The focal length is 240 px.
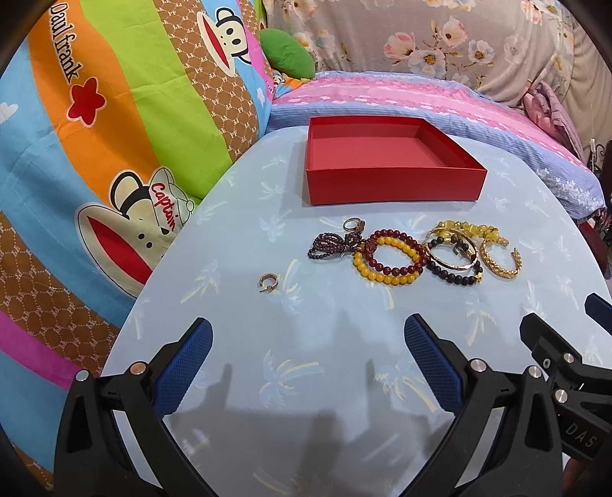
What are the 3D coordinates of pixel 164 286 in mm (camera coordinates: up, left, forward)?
(-41, 154, 222)

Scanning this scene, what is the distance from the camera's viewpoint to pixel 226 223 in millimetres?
280

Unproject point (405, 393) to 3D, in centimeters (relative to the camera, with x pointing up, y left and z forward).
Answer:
(-10.3, -7.0, 13.3)

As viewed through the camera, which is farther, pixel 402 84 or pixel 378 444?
pixel 402 84

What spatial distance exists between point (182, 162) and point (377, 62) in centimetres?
121.5

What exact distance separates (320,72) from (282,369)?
1.358 m

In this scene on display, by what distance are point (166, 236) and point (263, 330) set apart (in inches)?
8.68

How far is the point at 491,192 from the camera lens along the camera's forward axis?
27.8 cm

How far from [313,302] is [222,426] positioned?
12.7 centimetres

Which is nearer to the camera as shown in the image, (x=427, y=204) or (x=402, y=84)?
(x=427, y=204)

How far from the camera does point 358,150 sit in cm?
39.0

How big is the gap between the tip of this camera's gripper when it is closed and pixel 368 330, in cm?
7.2

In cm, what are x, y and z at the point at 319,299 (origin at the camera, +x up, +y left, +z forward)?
(-4.4, -1.2, 19.8)

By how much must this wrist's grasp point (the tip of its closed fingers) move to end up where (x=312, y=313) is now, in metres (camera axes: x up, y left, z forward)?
(-0.019, -0.005, 0.059)

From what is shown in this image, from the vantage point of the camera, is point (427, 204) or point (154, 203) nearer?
point (427, 204)

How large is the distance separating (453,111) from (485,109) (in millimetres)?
367

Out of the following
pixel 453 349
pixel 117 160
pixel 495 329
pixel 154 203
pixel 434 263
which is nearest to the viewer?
pixel 453 349

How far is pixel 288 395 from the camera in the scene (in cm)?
14.4

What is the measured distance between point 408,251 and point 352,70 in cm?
127.1

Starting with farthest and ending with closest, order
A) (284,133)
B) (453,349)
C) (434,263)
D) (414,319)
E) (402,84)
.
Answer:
1. (402,84)
2. (284,133)
3. (434,263)
4. (414,319)
5. (453,349)

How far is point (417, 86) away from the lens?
0.798 meters

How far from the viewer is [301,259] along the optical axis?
23.1 cm

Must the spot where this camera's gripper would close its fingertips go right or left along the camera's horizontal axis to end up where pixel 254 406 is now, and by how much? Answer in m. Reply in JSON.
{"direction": "left", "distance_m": 0.037}

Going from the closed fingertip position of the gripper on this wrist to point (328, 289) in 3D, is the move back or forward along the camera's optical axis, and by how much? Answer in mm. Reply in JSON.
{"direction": "forward", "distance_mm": 73}

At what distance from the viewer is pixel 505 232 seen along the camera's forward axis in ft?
0.727

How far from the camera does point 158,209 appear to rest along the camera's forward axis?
304 millimetres

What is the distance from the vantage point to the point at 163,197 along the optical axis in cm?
31.1
